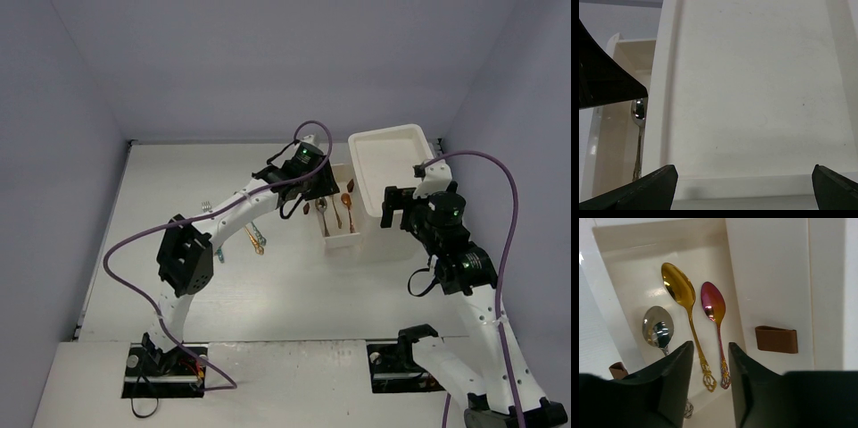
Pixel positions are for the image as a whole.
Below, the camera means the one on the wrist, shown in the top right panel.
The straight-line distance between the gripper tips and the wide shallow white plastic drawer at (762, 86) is 9.6cm.
